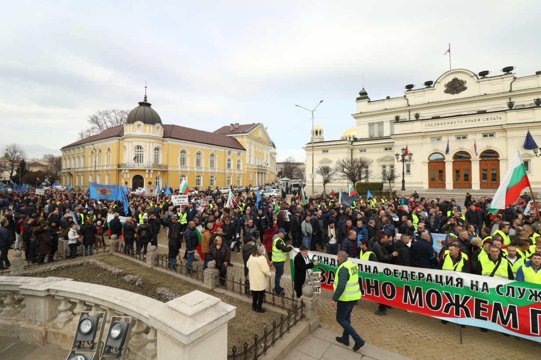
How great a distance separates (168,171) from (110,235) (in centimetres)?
3688

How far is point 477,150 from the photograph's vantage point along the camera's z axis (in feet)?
98.2

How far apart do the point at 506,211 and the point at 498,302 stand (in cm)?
1028

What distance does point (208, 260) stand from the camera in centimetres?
781

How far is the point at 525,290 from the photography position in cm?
457

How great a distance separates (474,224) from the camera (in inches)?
484

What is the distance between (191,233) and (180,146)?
142ft

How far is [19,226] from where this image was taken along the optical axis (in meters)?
10.2

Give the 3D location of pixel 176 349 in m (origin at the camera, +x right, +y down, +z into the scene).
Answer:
(-0.98, 1.78, 2.66)

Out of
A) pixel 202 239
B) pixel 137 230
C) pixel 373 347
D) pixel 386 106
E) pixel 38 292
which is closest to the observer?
pixel 38 292

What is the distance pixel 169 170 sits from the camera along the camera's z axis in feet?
153

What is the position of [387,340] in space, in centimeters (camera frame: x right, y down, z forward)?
(229, 315, 493)

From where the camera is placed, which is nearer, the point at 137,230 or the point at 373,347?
the point at 373,347

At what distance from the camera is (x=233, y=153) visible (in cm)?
5876

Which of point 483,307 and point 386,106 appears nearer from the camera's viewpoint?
point 483,307

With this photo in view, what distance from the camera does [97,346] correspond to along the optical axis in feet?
10.0

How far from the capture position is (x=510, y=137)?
92.4ft

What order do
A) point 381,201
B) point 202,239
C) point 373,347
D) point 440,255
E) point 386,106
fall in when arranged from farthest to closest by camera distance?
1. point 386,106
2. point 381,201
3. point 202,239
4. point 440,255
5. point 373,347

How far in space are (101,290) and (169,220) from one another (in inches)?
364

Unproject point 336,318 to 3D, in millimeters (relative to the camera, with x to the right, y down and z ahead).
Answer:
(1378, 2916, 5307)

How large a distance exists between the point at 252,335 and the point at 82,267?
734 centimetres

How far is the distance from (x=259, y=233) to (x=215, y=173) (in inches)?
1720
